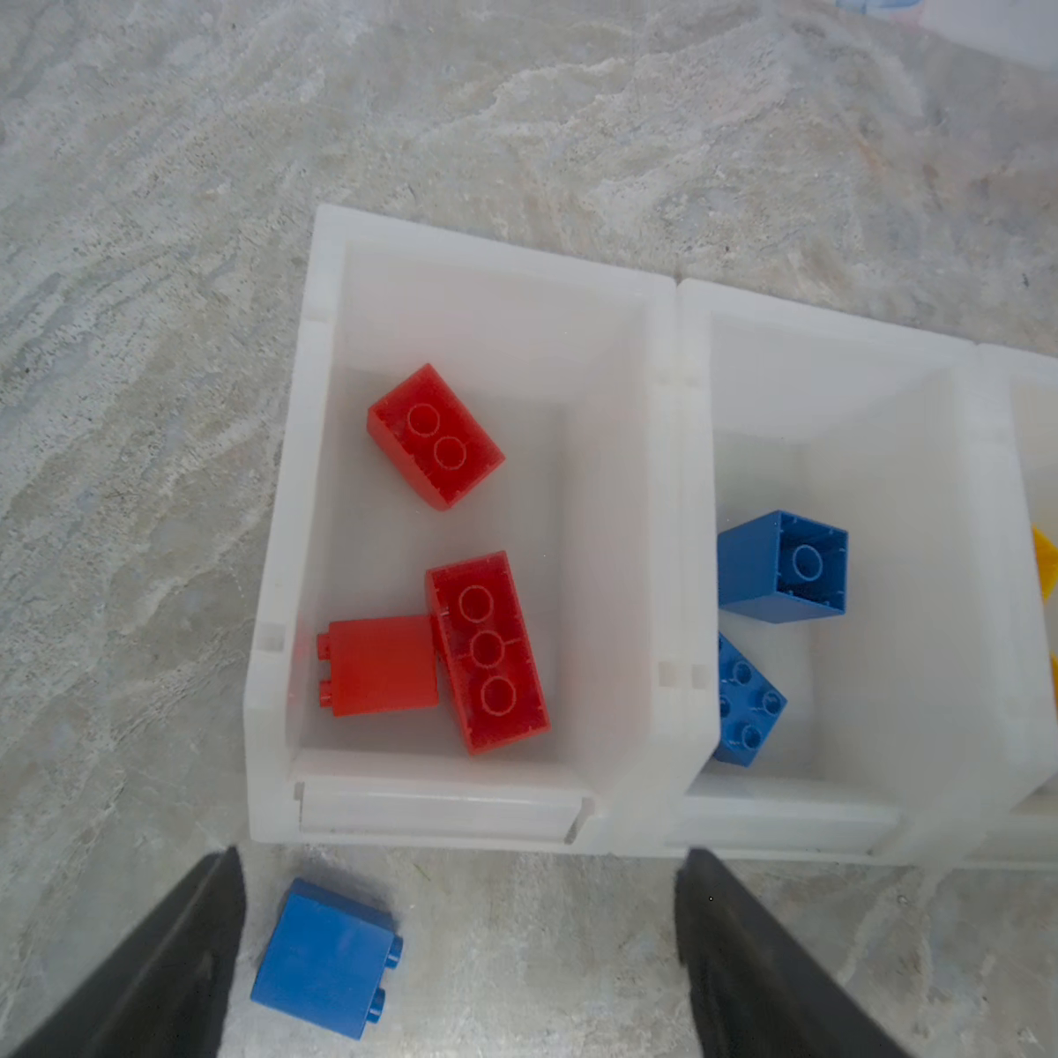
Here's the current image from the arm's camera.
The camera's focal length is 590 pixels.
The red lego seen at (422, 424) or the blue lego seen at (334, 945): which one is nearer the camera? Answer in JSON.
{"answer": "blue lego"}

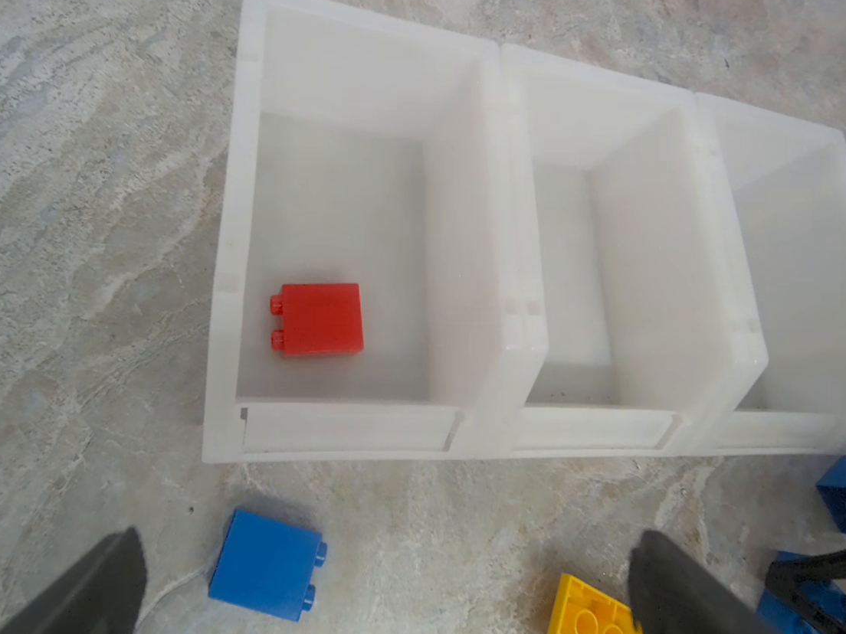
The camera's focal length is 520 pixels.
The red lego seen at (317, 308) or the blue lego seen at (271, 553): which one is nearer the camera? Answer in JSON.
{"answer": "blue lego"}

